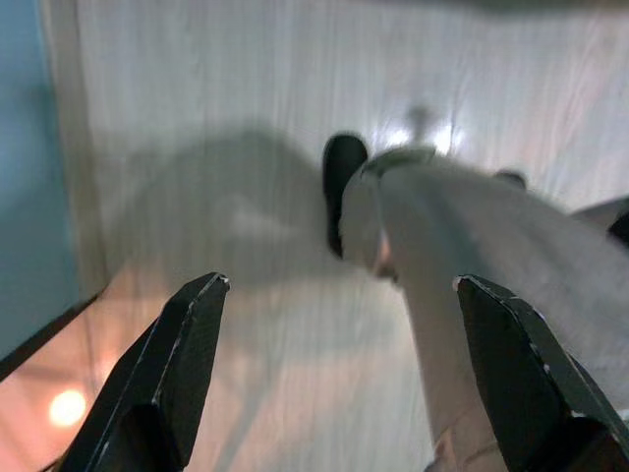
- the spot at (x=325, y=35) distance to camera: 549 mm
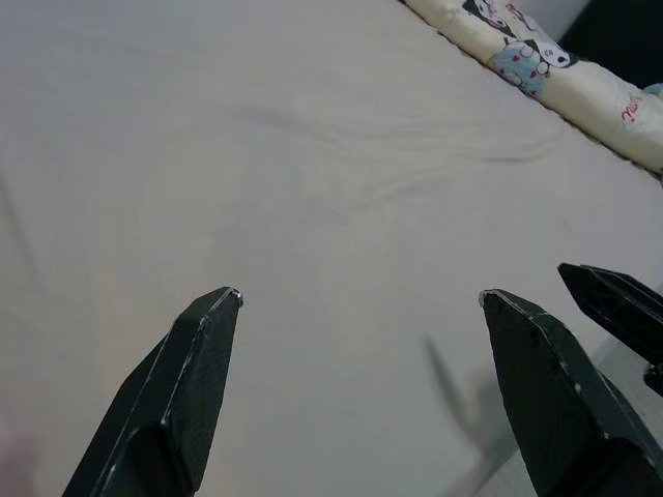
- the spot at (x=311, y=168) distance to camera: 405 mm
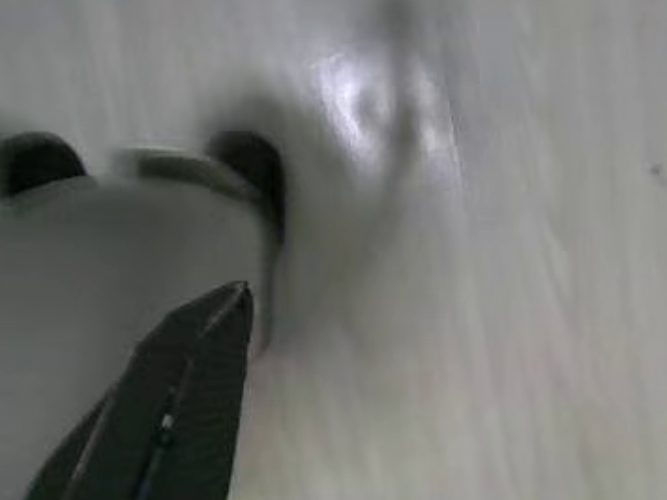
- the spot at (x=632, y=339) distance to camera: 651 mm
